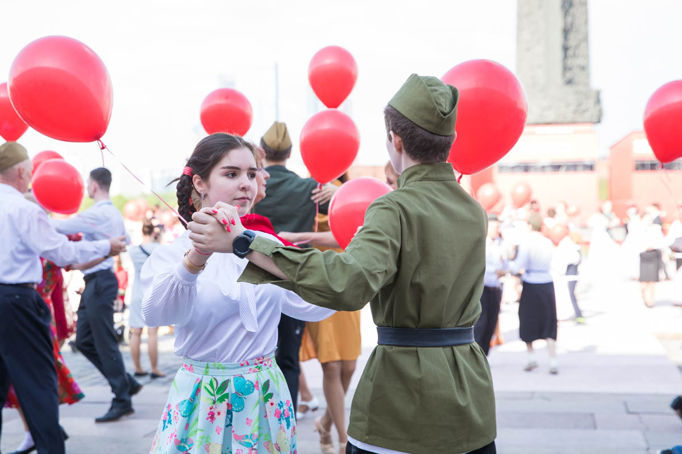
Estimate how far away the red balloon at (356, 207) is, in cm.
302.3
